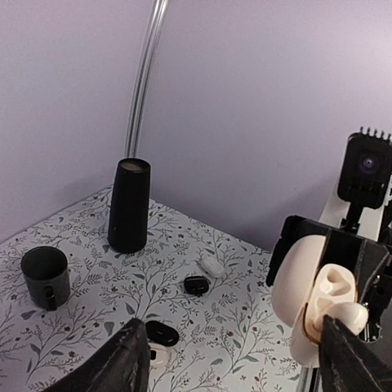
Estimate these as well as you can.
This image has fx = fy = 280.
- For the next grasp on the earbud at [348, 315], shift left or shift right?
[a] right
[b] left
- [a] right
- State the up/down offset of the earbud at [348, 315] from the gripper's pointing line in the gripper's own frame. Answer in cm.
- up 0.4 centimeters
